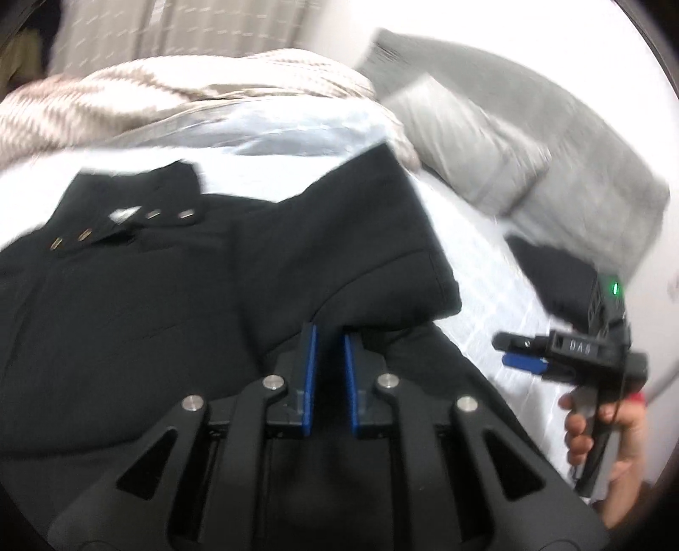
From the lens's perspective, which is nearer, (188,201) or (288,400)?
(288,400)

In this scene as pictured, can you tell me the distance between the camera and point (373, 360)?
0.094 metres

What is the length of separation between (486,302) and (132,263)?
534 millimetres

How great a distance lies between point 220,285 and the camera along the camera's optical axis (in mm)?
250

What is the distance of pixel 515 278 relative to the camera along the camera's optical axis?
518mm

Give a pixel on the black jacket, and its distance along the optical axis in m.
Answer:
(178,296), 0.226 m

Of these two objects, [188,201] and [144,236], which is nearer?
[144,236]

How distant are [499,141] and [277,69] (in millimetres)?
750

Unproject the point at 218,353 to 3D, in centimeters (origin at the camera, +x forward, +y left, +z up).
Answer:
(20.2, 9.5, -7.3)

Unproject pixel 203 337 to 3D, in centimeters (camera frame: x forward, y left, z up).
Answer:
(20.7, 11.1, -6.1)

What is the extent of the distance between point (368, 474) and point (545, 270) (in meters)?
0.631

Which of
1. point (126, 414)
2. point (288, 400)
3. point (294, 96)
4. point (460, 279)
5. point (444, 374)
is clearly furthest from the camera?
point (294, 96)

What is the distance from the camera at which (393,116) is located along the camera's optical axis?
2.593 feet

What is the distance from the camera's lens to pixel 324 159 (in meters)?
0.635

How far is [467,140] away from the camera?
72.7 cm

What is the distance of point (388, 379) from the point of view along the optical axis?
78mm

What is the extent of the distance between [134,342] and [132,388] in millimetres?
44

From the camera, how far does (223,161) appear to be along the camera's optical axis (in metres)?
0.485
